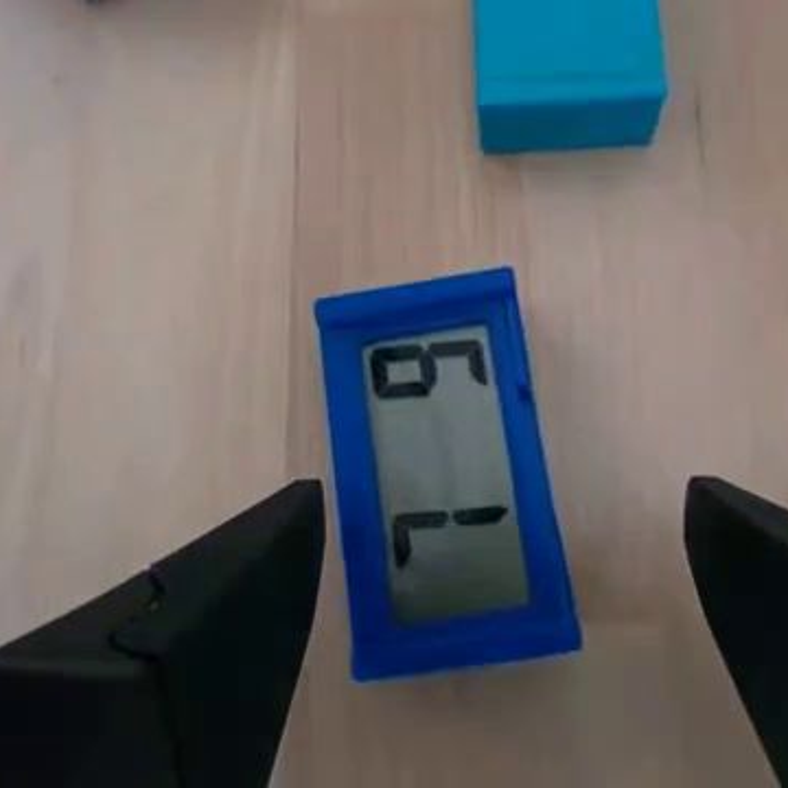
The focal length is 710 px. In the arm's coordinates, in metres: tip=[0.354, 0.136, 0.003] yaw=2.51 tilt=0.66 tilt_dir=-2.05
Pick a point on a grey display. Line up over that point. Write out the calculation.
Grey display: at (452, 526)
Spot straight below the gripper: (514, 511)
Gap right in the image: about -0.010 m
Gap up in the image: about -0.002 m
Image right, in the arm's axes = (cos(yaw), sin(yaw)) = (cos(2.51), sin(2.51)) = (-0.807, 0.590)
Image up, in the arm's axes = (-sin(yaw), cos(yaw)) = (-0.590, -0.807)
Move = gap right * image right + gap up * image up = -0.010 * (-0.807, 0.590) + (-0.002) * (-0.590, -0.807) = (0.009, -0.004) m
Goal = tip + move = (0.354, 0.136) + (0.009, -0.004) = (0.363, 0.132) m
Distance to move = sqrt(0.009^2 + (-0.004)^2) = 0.010 m
Already lined up (within 0.02 m)? 0.010 < 0.02, so yes
